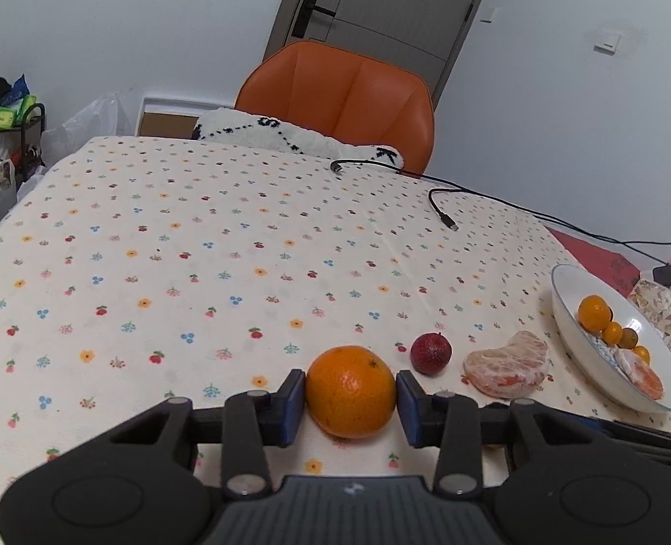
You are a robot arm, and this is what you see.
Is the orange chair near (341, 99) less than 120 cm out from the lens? yes
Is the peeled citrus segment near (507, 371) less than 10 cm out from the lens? no
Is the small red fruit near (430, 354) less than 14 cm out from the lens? no
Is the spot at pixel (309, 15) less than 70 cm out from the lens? no
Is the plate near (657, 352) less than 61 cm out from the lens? yes
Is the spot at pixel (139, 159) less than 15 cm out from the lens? no
